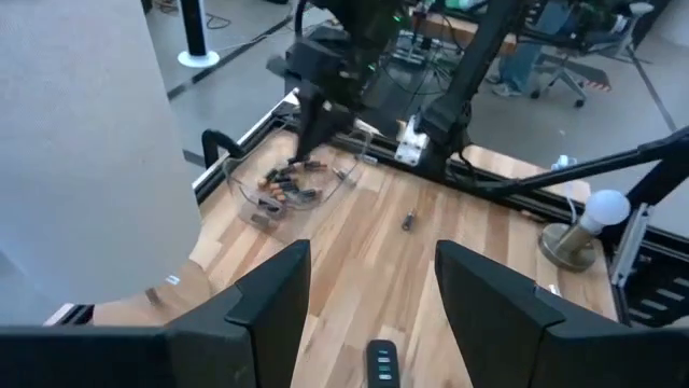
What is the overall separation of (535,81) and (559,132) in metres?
0.744

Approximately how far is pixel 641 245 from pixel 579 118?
261.4 centimetres

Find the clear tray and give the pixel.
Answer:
(287, 185)

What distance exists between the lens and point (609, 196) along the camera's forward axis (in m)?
0.559

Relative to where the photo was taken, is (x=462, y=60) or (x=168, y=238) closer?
(x=168, y=238)

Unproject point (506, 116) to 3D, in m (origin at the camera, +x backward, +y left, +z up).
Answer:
(-2.670, -1.230, 0.616)

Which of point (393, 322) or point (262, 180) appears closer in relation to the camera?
point (393, 322)

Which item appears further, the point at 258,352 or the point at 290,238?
the point at 290,238

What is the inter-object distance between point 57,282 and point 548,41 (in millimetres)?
1876

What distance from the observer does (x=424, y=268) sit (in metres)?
0.590

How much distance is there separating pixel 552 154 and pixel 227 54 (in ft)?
8.470

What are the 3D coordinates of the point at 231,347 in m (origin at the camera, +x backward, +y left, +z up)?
(-0.049, 0.016, -0.021)

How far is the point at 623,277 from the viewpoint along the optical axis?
0.624 meters

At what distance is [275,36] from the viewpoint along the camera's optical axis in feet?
10.469

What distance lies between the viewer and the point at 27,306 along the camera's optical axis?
4.093 ft

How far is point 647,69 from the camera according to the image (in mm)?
3781

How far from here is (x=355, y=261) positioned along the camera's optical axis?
1.910ft

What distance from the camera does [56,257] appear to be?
0.849ft
